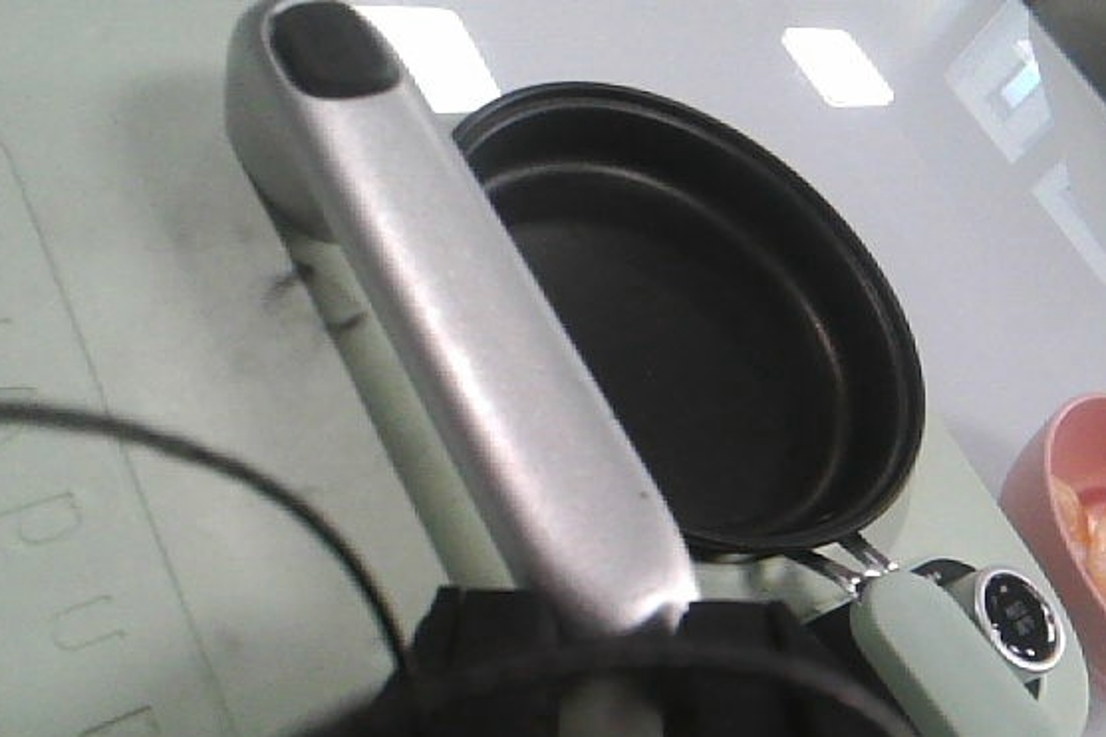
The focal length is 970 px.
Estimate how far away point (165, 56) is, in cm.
18.2
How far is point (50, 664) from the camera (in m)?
0.13
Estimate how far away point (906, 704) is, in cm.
23.1
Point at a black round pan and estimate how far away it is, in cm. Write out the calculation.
Location: (741, 336)
Endpoints: (598, 85), (855, 528)
Size in the image = √((855 - 598)² + (528 - 85)²) = 512 px
Real size ≈ 16.0 cm
Distance = focal length × real size / size in the image = 970 × 16.0 / 512 = 30.3 cm
